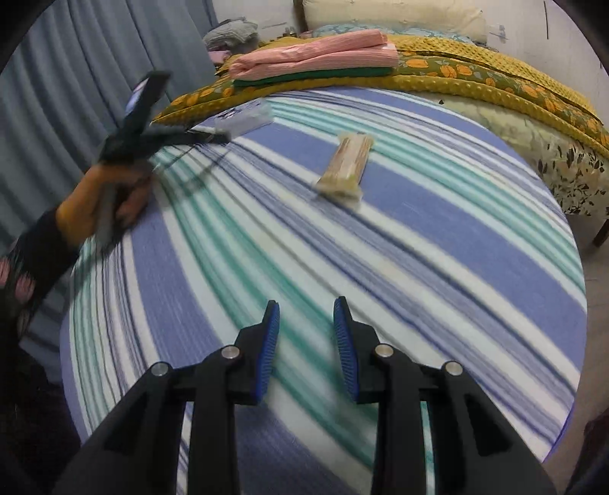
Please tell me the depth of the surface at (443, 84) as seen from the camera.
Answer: 31.9 cm.
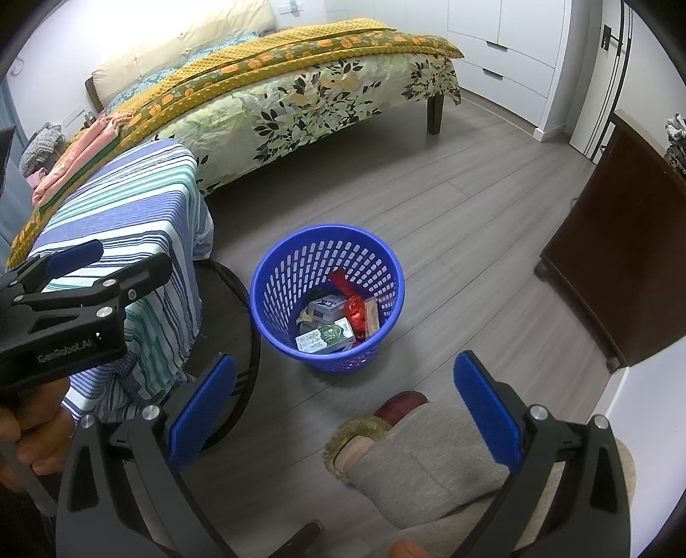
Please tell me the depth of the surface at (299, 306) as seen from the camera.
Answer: 61.8 cm.
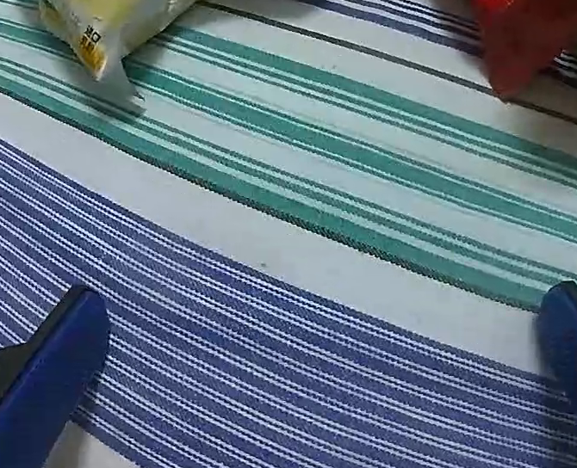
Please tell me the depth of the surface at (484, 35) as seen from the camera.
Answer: 13.9 cm.
